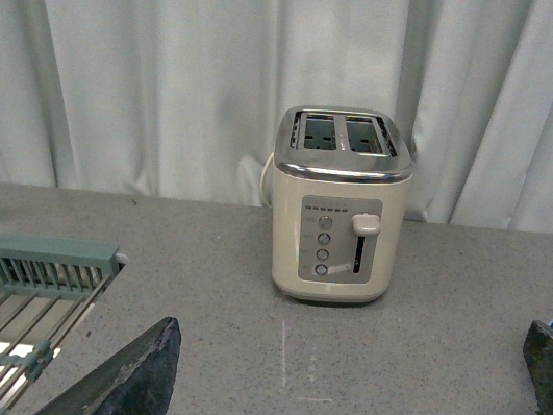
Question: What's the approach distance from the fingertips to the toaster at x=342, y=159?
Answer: roughly 34 cm

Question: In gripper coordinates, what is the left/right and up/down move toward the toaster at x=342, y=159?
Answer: 2 cm to the right, then 6 cm down

